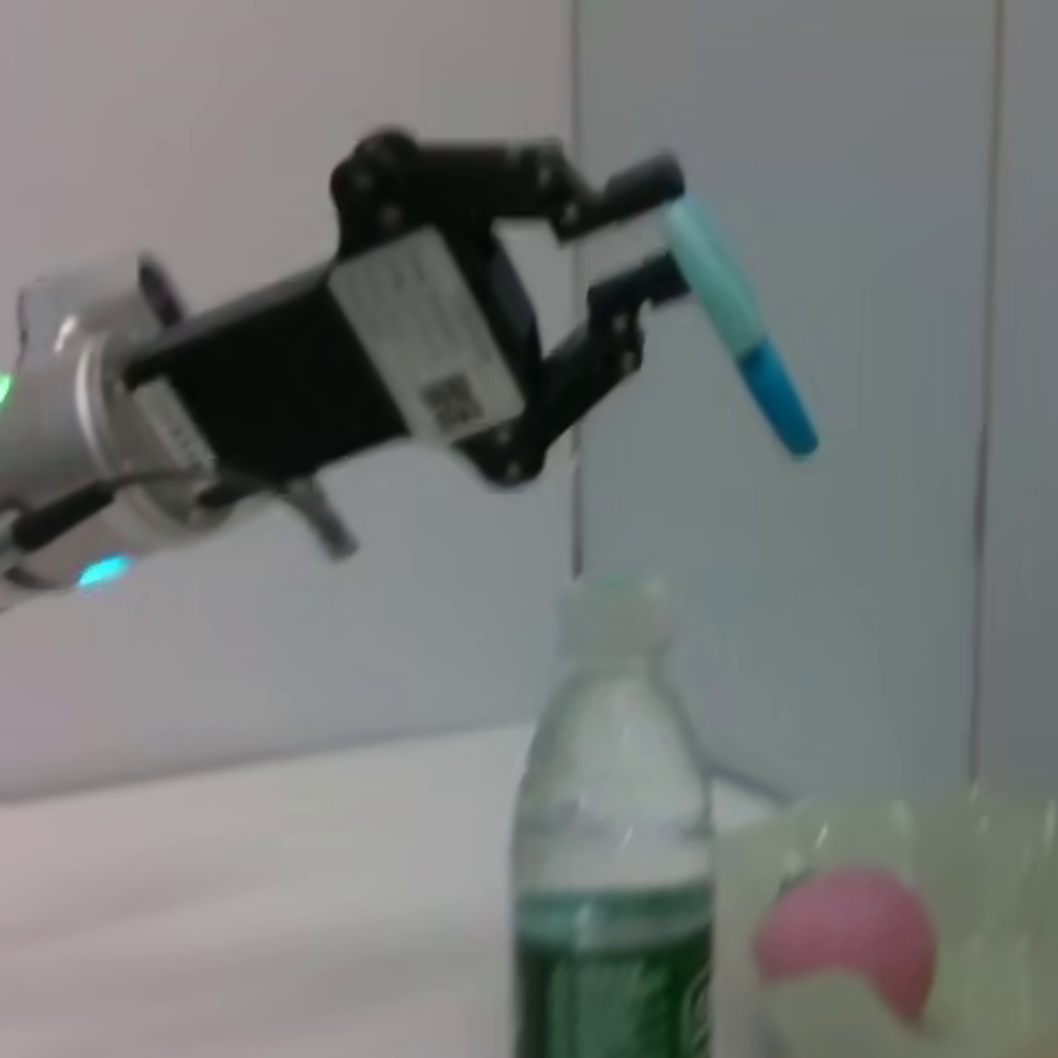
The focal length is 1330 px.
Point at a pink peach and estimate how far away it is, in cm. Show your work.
Pixel: (854, 937)
Edge pixels: (772, 910), (935, 955)
Apparent size = √((935 - 772)² + (955 - 910)²) = 169 px
Actual size ≈ 5.9 cm
Distance = focal length · actual size / apparent size = 1330 · 5.9 / 169 = 46.4 cm
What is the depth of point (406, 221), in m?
0.33
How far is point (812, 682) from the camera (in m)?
0.72
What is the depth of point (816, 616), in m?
0.72
